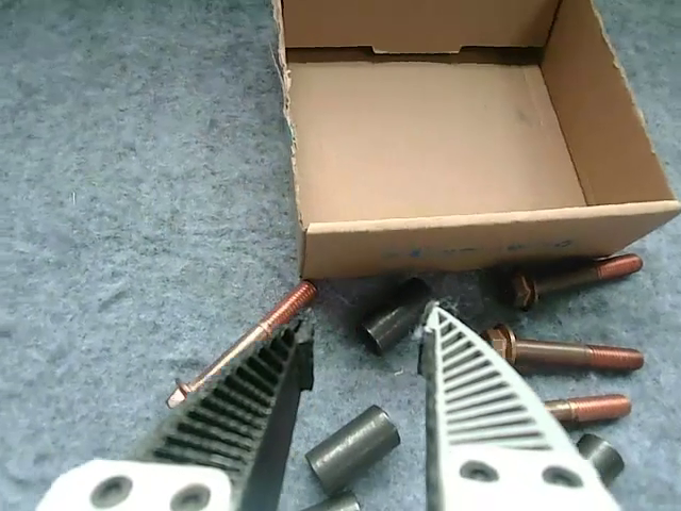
Can you see whether the open brown cardboard box at (468, 238) or the spot at pixel (46, 77) is farther from the camera? The spot at pixel (46, 77) lies farther out.
Is the spot at pixel (581, 419) at a shallower depth than the spot at pixel (450, 425)? Write 1 for yes and 0 for no. 0
What is the depth value of the spot at pixel (493, 232)? Measure in centimetres. No need to be exact. I'd say 19 cm.
distance from camera to the spot at pixel (26, 458)? Measure in centimetres. No need to be exact. Looks like 18 cm.
How far does the spot at pixel (146, 280) lie from the point of view of this shot? Measure in centimetres. No need to be exact. 21 cm, roughly.
Please tell me the depth of the spot at pixel (654, 210) as seen from the camera. Measure in centimetres. No need to be exact. Somewhere near 19 cm.
